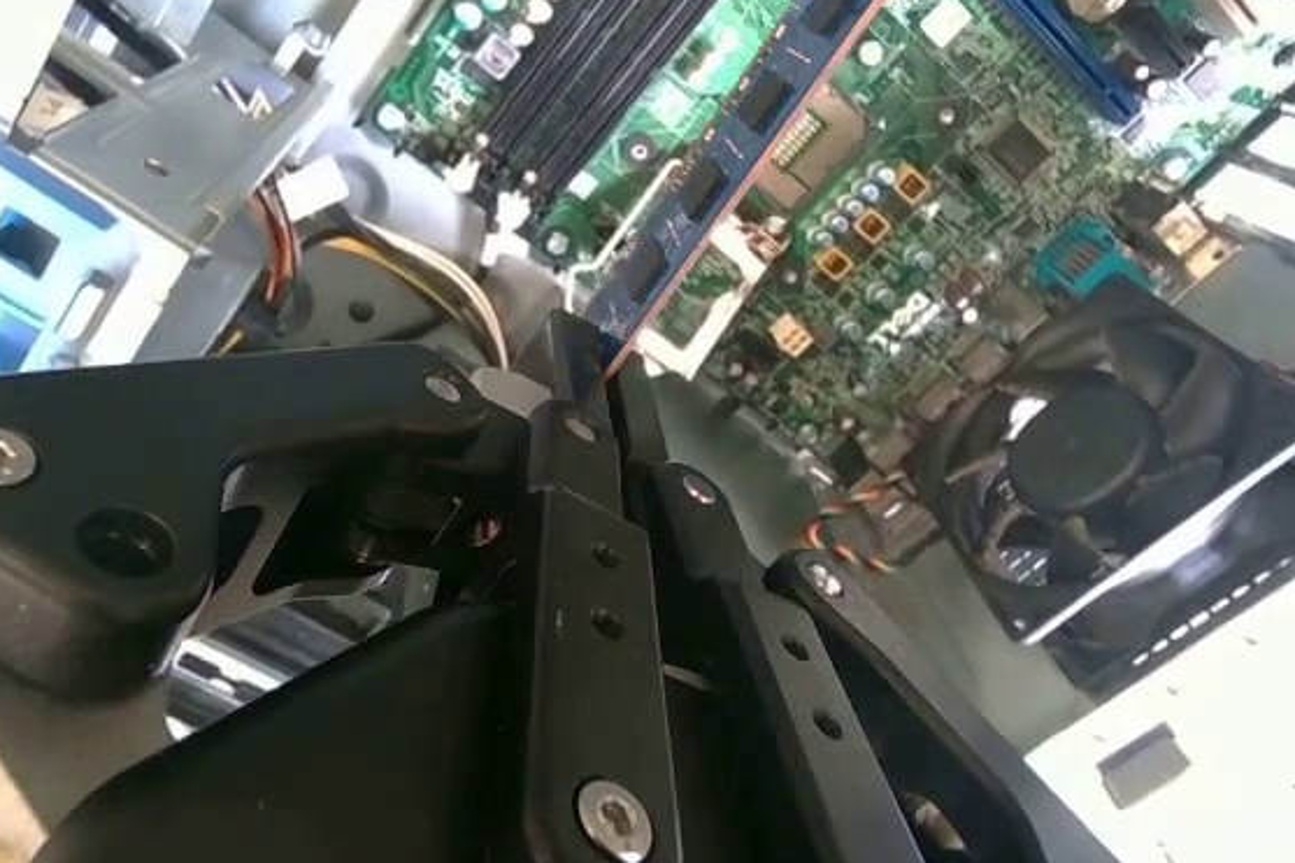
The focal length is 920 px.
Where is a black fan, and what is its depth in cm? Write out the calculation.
Location: (1089, 457)
Endpoints: (951, 542), (1222, 345)
Span in the image = √((1222 − 951)² + (542 − 345)²) = 335 px
Real span ≈ 9.1 cm
Distance from the camera = focal length × real span / span in the image = 920 × 9.1 / 335 = 25.0 cm
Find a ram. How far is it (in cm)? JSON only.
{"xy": [763, 101], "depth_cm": 14.3}
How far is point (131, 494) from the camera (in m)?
0.07
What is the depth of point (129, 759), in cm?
6.5
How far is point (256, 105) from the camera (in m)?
0.26
